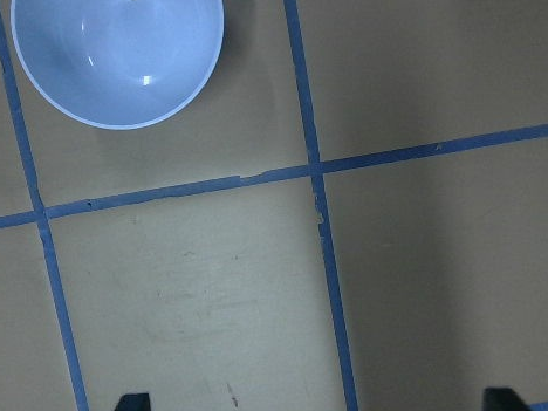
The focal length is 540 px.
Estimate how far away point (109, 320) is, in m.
0.482
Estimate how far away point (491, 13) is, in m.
0.429
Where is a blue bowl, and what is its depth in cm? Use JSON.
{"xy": [118, 7], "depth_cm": 43.3}
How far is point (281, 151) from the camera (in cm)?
45.4
